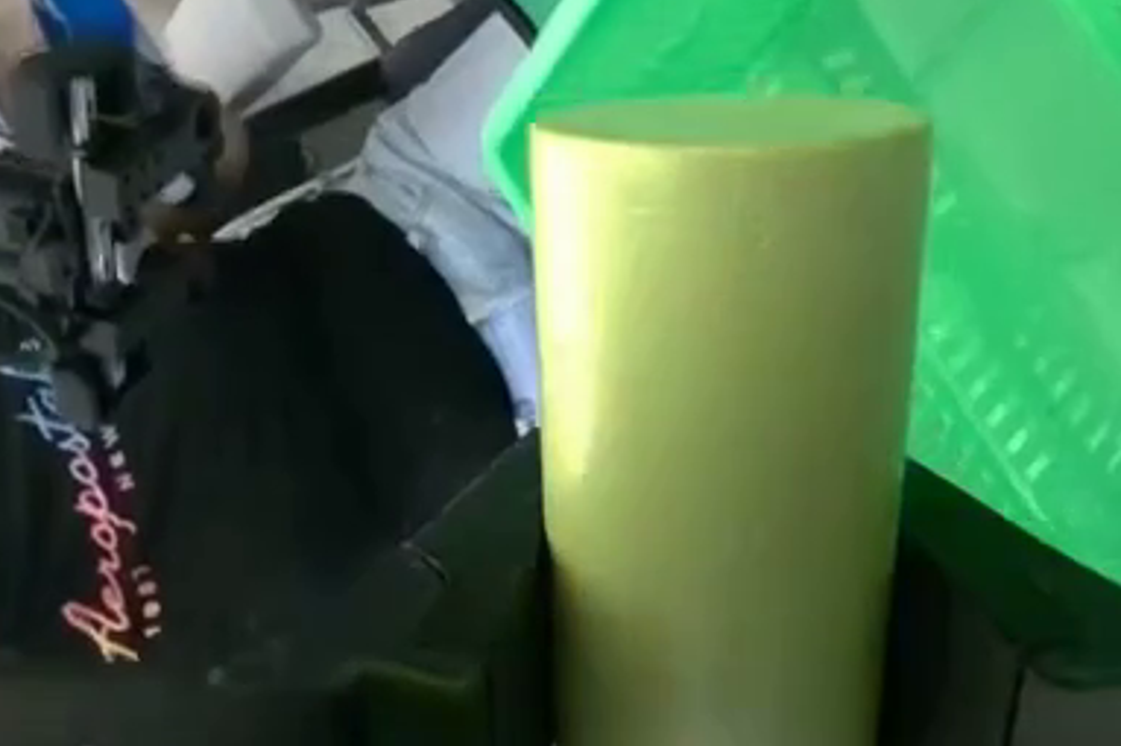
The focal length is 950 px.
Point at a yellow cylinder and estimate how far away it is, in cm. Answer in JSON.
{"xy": [730, 446], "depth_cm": 6.9}
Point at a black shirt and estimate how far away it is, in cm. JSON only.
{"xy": [86, 536], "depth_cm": 57.1}
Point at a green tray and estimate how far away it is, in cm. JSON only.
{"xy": [1110, 212], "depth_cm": 15.5}
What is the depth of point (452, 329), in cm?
73.6
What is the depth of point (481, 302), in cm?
73.9
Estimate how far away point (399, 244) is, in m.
0.756
